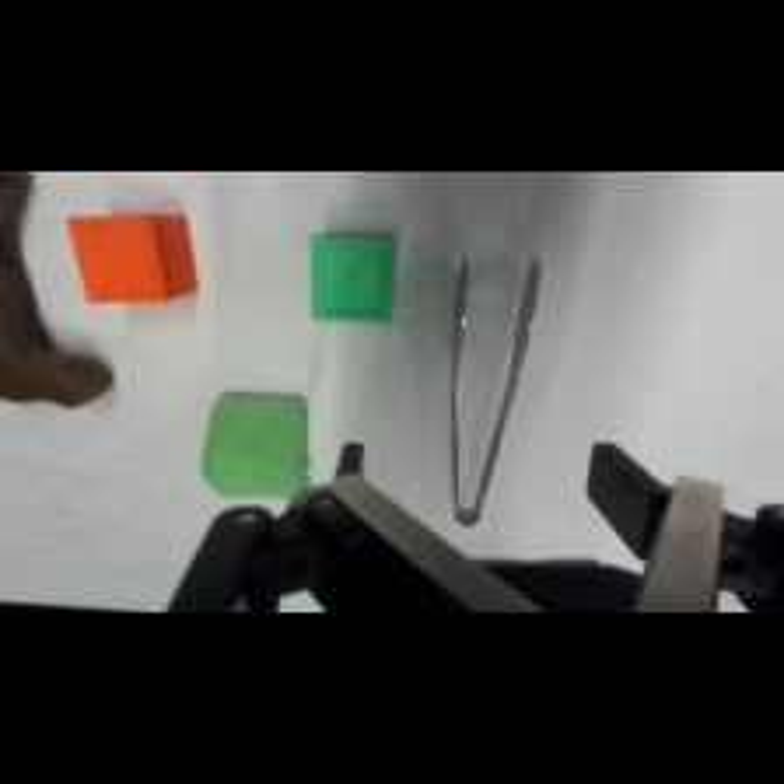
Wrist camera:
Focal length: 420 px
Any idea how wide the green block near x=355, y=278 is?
2.1 inches
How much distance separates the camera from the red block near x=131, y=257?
11.0 inches
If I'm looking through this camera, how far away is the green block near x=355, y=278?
11.1 inches
